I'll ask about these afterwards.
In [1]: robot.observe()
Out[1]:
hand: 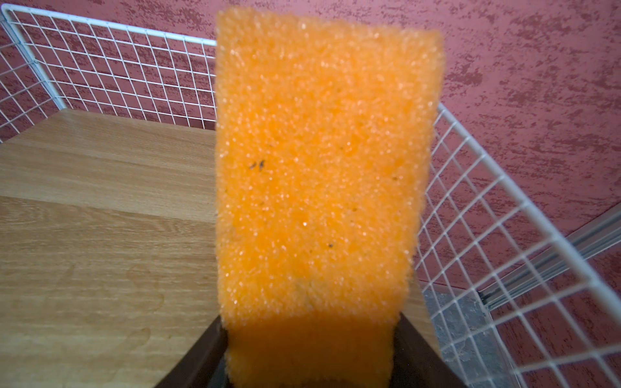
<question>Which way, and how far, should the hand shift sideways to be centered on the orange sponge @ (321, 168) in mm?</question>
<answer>right: 5 millimeters</answer>
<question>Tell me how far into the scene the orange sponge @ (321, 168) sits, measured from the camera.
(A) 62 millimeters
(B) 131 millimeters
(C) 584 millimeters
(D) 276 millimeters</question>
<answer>A</answer>
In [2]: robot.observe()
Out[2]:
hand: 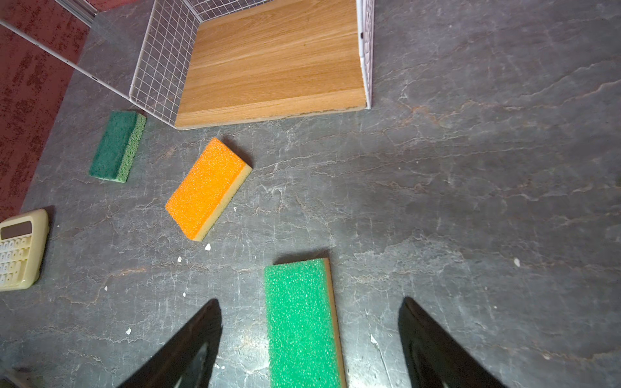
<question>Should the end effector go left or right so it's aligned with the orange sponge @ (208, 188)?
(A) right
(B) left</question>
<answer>B</answer>
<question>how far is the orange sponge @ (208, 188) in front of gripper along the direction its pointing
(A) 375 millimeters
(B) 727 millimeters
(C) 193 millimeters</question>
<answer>C</answer>
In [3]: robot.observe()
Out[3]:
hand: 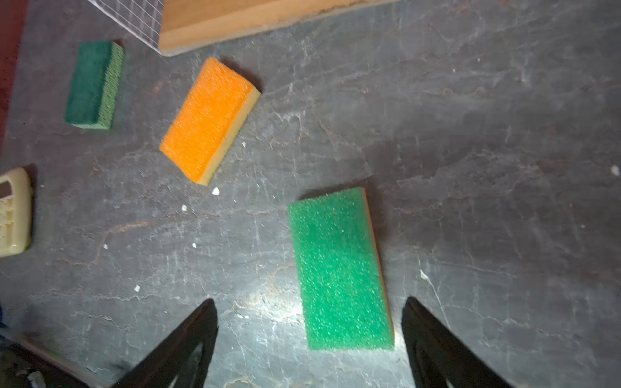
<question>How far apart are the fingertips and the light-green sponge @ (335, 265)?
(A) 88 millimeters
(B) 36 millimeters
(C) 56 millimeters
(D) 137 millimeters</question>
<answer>A</answer>
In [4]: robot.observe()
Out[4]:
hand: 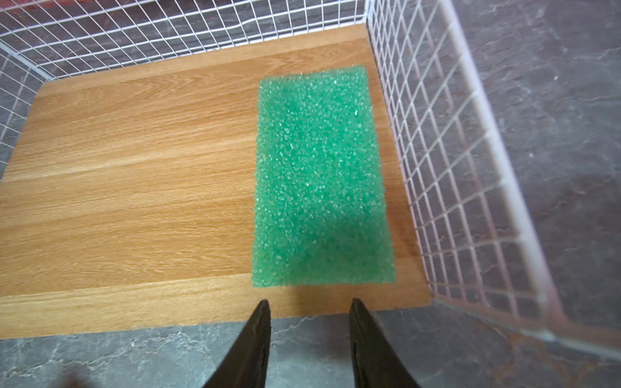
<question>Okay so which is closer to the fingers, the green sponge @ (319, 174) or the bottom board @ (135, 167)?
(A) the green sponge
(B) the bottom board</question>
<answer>A</answer>
